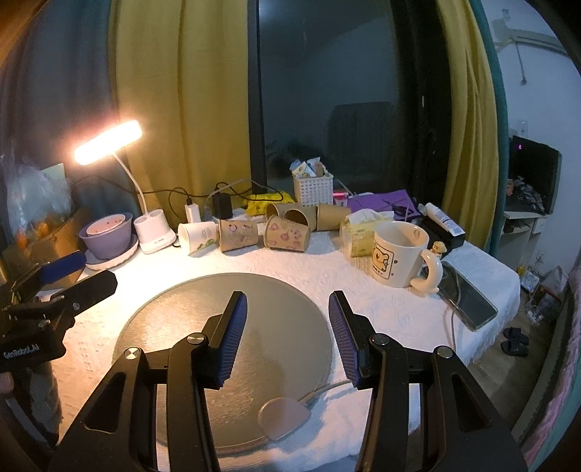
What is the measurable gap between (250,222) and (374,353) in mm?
439

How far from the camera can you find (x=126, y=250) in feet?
1.52

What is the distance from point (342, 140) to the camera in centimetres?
84.8

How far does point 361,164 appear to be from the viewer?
953 mm

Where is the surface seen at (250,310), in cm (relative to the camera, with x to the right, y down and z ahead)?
(-5.6, 10.8, 32.0)

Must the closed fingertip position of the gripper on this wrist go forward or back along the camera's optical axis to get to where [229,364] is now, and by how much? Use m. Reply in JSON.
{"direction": "back", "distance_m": 0.051}

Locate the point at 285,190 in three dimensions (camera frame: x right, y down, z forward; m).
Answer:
(-0.006, -0.158, 0.731)

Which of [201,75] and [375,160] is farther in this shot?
[375,160]

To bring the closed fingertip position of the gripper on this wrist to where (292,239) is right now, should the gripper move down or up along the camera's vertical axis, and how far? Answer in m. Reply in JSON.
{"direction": "up", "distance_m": 0.033}

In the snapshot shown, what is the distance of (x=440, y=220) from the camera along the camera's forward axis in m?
0.44

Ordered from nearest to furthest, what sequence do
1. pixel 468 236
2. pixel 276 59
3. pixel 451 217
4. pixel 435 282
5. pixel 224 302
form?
pixel 435 282 → pixel 224 302 → pixel 276 59 → pixel 468 236 → pixel 451 217

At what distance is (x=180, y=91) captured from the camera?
42.4 cm

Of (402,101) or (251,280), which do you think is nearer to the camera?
(251,280)

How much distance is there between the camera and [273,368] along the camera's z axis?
23.0 centimetres

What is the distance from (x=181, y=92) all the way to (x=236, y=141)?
0.20m

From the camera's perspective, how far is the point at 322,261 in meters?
0.43

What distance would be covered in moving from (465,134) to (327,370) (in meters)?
1.06

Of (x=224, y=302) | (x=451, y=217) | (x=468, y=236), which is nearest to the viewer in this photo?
(x=224, y=302)

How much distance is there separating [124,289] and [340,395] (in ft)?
1.40

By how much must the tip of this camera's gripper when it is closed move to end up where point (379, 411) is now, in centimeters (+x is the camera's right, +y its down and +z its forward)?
(2.4, 1.0, -8.6)

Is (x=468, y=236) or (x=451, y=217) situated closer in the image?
(x=468, y=236)

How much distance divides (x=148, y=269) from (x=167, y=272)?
54 mm

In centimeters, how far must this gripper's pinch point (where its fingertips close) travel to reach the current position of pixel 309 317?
19.3

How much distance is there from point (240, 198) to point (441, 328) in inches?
22.77

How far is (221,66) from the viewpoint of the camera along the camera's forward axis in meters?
0.41

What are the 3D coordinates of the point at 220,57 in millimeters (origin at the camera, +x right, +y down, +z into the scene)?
(-162, -435, 389)

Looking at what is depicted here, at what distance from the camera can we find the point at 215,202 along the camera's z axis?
56.9cm
